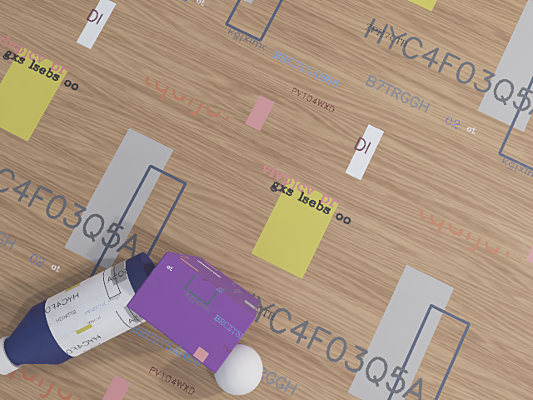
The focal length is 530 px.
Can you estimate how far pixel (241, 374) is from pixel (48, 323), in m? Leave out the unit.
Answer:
0.165
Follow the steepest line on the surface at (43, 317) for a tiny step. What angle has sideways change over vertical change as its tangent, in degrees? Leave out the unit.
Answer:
62
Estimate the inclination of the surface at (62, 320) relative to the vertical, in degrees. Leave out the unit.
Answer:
84
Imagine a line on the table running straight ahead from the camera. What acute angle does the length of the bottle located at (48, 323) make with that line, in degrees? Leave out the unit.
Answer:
64
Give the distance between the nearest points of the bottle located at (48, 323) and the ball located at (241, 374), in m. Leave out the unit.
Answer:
0.059
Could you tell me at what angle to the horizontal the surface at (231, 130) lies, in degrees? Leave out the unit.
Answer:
0
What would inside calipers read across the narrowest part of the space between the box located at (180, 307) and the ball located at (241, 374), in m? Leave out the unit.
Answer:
0.004
